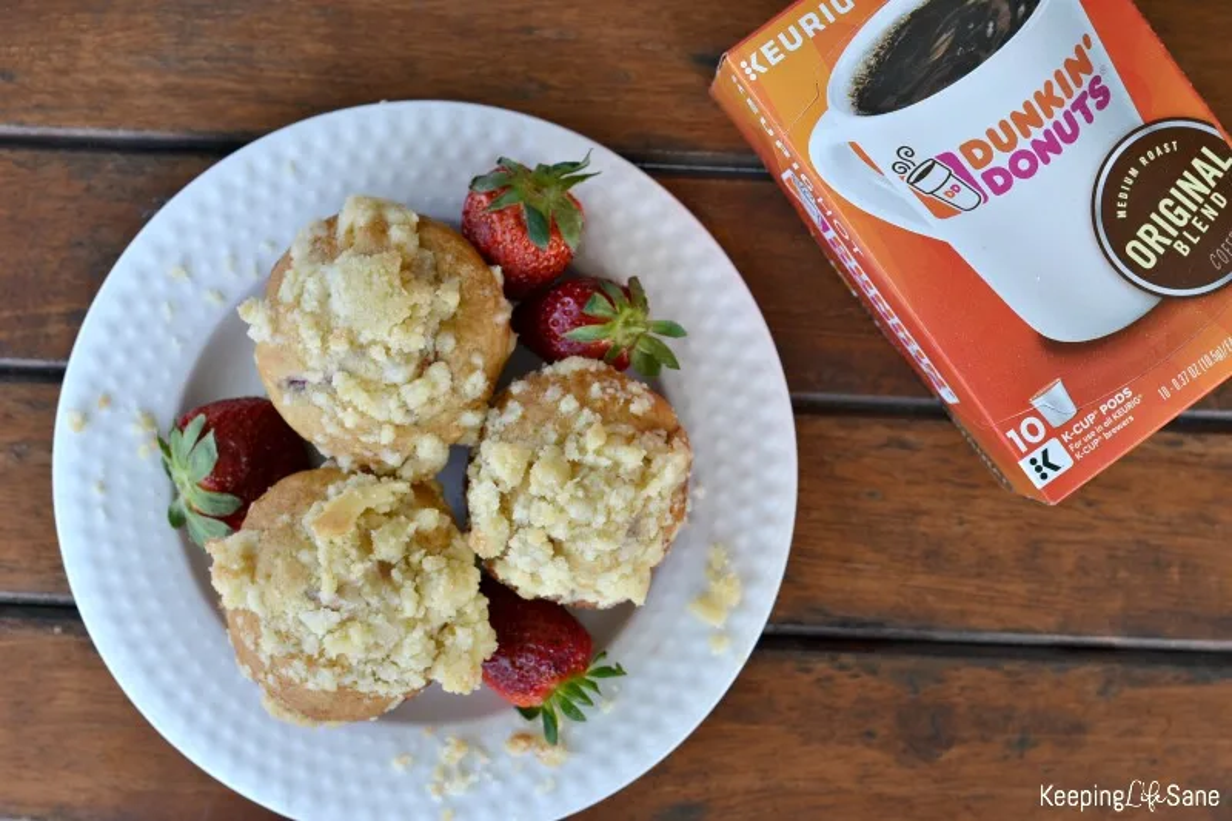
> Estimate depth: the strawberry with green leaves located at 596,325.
387mm
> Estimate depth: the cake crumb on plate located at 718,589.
417mm
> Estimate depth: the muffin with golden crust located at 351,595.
367mm
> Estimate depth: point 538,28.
435mm
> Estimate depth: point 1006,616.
447mm
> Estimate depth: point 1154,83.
380mm
